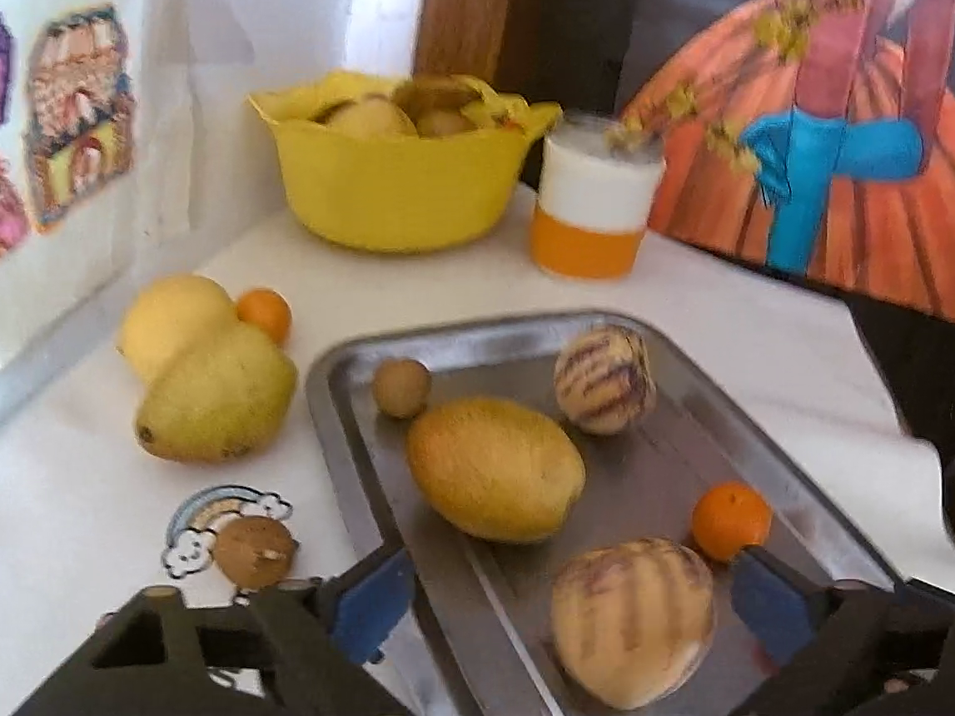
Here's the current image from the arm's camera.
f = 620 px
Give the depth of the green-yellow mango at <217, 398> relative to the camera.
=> 209 mm
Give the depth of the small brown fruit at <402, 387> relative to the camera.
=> 273 mm
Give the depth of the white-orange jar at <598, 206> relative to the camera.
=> 388 mm
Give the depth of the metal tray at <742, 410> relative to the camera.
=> 316 mm
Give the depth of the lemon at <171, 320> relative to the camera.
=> 233 mm
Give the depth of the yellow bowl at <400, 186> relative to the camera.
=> 346 mm
